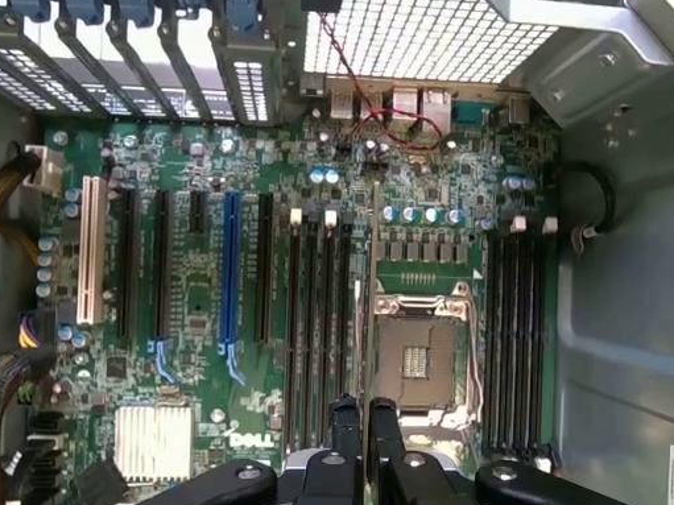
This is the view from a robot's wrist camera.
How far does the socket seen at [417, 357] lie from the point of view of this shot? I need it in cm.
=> approx. 32.3 cm
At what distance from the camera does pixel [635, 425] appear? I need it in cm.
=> approx. 25.6 cm
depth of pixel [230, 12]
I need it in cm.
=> approx. 20.1 cm
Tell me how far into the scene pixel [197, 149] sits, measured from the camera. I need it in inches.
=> approx. 12.5 in
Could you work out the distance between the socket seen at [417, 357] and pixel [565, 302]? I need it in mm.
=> approx. 101 mm
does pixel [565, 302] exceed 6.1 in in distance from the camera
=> yes
